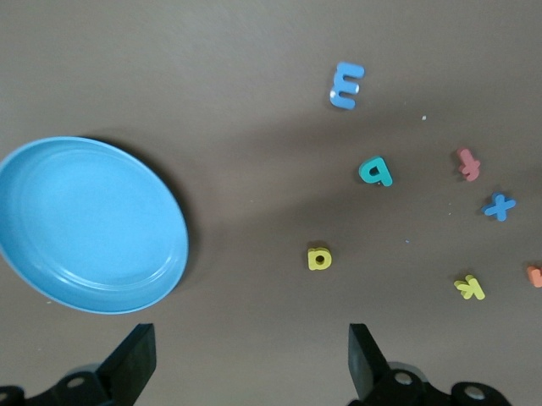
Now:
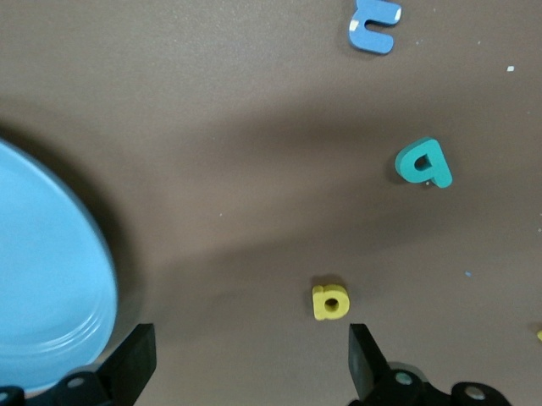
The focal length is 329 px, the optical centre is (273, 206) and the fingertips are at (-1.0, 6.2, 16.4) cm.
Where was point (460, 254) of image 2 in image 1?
[401, 228]
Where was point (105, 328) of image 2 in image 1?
[177, 270]
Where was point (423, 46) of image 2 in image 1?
[372, 105]
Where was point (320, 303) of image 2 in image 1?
[312, 258]
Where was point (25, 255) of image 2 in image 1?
[127, 223]
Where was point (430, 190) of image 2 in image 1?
[380, 188]
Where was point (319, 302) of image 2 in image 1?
[312, 258]
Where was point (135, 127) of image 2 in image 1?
[195, 138]
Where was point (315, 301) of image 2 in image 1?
[309, 257]
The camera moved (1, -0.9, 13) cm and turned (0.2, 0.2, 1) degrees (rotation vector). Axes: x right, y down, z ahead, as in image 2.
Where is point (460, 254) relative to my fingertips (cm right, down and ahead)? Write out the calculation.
Match in image 1: (401, 228)
Lens distortion: small
With the camera's turn undone = (401, 228) rotated by (-0.2, -0.2, -1) degrees = (400, 227)
Shift in x = 400 − 460 = -60 px
Pixels from centre = 400 − 273 = 127 px
Depth = (focal length × move right − pixels from centre × move ahead) ÷ shift = (329 × 1 − 127 × 13) ÷ (-60) = (329 − 1651) ÷ (-60) = -1322 ÷ (-60) = 22.0 cm
Right of the camera = (x − centre x) × depth ÷ focal length = (460 − 273) × 22.0 ÷ 329 = 12.5 cm
Down from the camera = (y − centre y) × depth ÷ focal length = (254 − 206) × 22.0 ÷ 329 = 3.2 cm
From the fingertips = (right, down, depth) − fingertips = (12.5, 3.2, 22.0) − (-1.0, 6.2, 16.4) = (13.5, -3.0, 5.6) cm
Would closing now pinch that exact spot? no
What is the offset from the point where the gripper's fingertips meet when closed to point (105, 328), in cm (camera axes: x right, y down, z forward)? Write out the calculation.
Match in image 1: (177, 270)
Lens distortion: small
With the camera's turn undone = (177, 270) rotated by (-0.2, -0.2, -1) degrees = (177, 273)
Shift in x = 177 − 105 = 72 px
Pixels from centre = 177 − 273 = -96 px
Depth = (focal length × move right − pixels from centre × move ahead) ÷ shift = (329 × 1 − (-96) × 13) ÷ 72 = (329 − (-1248)) ÷ 72 = 1577 ÷ 72 = 21.9 cm
Right of the camera = (x − centre x) × depth ÷ focal length = (105 − 273) × 21.9 ÷ 329 = -11.2 cm
Down from the camera = (y − centre y) × depth ÷ focal length = (328 − 206) × 21.9 ÷ 329 = 8.1 cm
From the fingertips = (right, down, depth) − fingertips = (-11.2, 8.1, 21.9) − (-1.0, 6.2, 16.4) = (-10.2, 1.9, 5.5) cm
Would closing now pinch that exact spot? no
